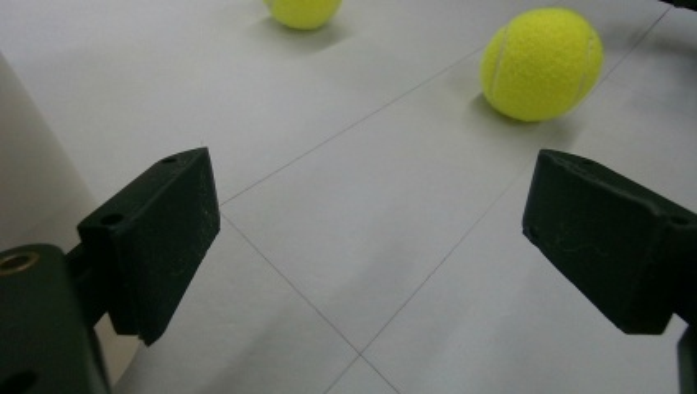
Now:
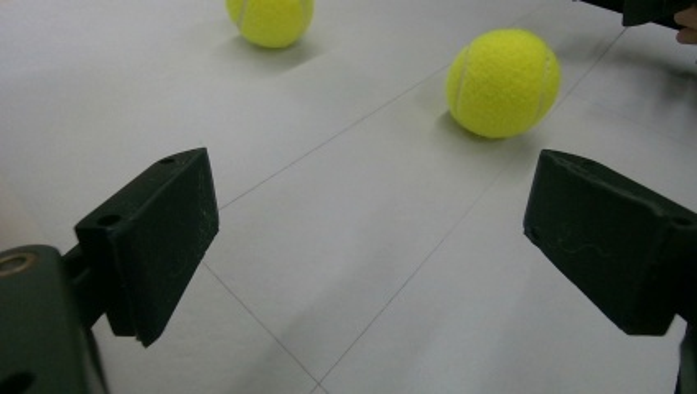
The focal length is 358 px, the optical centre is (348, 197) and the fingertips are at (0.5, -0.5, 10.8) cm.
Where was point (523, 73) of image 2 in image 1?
[565, 52]
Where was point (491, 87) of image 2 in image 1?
[531, 67]
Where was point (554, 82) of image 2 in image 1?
[597, 62]
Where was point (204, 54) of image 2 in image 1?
[233, 36]
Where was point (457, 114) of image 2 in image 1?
[492, 95]
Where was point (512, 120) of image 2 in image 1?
[550, 102]
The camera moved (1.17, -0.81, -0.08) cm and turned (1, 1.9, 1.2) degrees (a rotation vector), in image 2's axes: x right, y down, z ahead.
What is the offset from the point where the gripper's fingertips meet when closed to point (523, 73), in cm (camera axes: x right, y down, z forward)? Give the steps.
Match in image 1: (565, 52)
Lens distortion: small
Without the rotation = (565, 52) rotated by (-1, -1.9, -1.2) degrees = (545, 58)
Parallax in x = 545 - 523 = 22 px
Pixels from centre = 545 - 348 = 197 px
Depth = (focal length * move right - pixels from centre * move ahead) / parallax = (358 * 1.17 - 197 * (-0.08)) / 22 = (418.86 - (-15.76)) / 22 = 434.62 / 22 = 19.8 cm
Right of the camera = (x - centre x) * depth / focal length = (523 - 348) * 19.8 / 358 = 9.7 cm
Down from the camera = (y - centre y) * depth / focal length = (73 - 197) * 19.8 / 358 = -6.9 cm
Offset = (right, down, depth) - fingertips = (9.7, -6.9, 19.8) - (0.5, -0.5, 10.8) = (9.2, -6.4, 9.0) cm
If I closed now, would that point be between the fingertips? no
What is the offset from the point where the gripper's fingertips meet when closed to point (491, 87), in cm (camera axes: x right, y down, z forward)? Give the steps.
Match in image 1: (531, 67)
Lens distortion: small
Without the rotation = (531, 67) rotated by (-1, -1.9, -1.2) degrees = (513, 72)
Parallax in x = 513 - 491 = 22 px
Pixels from centre = 513 - 348 = 165 px
Depth = (focal length * move right - pixels from centre * move ahead) / parallax = (358 * 1.17 - 165 * (-0.08)) / 22 = (418.86 - (-13.2)) / 22 = 432.06 / 22 = 19.6 cm
Right of the camera = (x - centre x) * depth / focal length = (491 - 348) * 19.6 / 358 = 7.8 cm
Down from the camera = (y - centre y) * depth / focal length = (87 - 197) * 19.6 / 358 = -6.0 cm
Offset = (right, down, depth) - fingertips = (7.8, -6.0, 19.6) - (0.5, -0.5, 10.8) = (7.3, -5.5, 8.8) cm
If I closed now, would that point be between the fingertips? no
